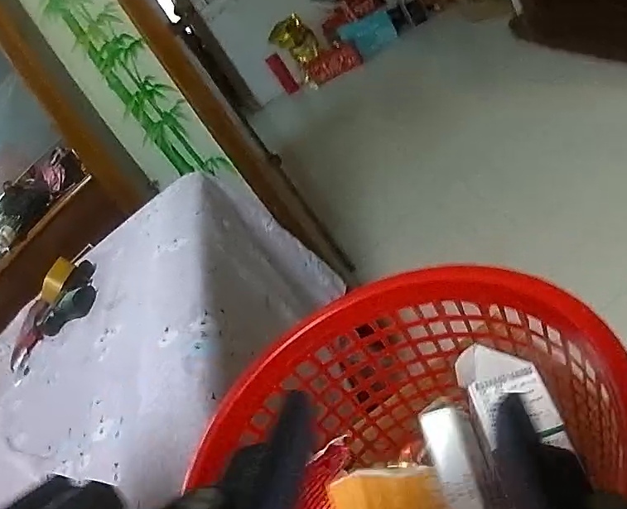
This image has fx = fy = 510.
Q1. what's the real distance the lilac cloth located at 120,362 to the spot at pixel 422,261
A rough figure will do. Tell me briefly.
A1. Estimated: 1.3 m.

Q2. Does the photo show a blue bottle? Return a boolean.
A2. false

